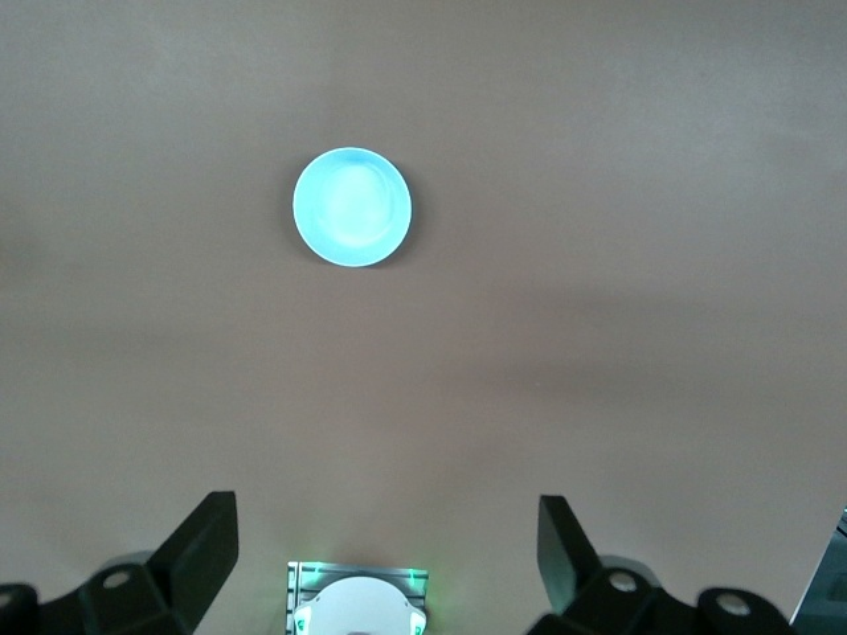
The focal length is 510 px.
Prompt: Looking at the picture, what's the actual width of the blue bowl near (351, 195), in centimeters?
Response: Around 12.1 cm.

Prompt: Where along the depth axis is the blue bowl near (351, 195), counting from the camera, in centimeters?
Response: Around 55.7 cm.

